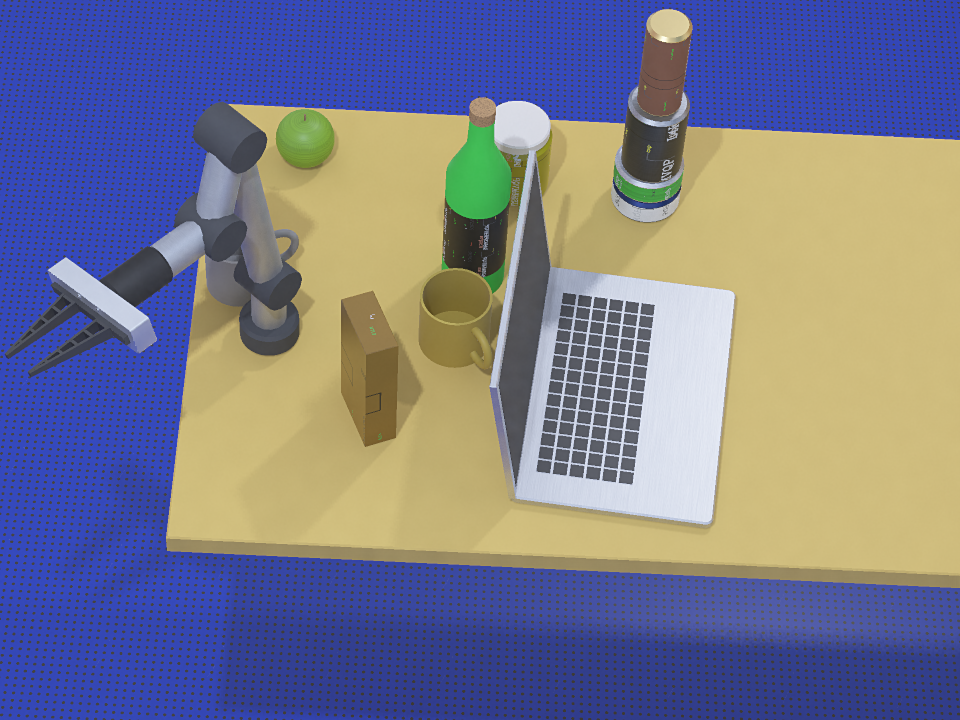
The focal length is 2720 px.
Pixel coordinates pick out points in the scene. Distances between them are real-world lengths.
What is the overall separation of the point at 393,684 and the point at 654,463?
2.718ft

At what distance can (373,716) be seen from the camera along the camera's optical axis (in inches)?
148.63

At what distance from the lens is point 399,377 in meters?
3.19

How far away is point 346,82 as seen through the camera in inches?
176.51

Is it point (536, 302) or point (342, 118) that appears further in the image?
point (342, 118)

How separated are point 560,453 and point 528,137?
40.9cm

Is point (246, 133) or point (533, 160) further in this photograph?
point (533, 160)

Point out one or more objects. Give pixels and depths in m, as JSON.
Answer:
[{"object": "bottle", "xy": [477, 200], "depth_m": 3.122}, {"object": "can", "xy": [653, 141], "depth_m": 3.234}]

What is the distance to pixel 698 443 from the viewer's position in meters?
3.14

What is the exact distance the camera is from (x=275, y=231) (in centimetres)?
322.5

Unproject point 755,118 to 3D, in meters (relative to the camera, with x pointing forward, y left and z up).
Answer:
(4.472, -0.454, 0.398)

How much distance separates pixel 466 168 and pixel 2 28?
165.3 centimetres

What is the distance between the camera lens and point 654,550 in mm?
3064

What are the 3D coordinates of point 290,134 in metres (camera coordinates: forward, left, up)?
(3.335, 0.233, 0.277)

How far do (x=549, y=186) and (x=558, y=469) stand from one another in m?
0.44

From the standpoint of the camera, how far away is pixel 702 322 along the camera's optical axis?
3.25 m

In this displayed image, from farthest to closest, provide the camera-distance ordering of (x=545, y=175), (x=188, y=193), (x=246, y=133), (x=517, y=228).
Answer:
1. (x=188, y=193)
2. (x=545, y=175)
3. (x=517, y=228)
4. (x=246, y=133)

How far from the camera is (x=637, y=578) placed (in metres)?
3.93
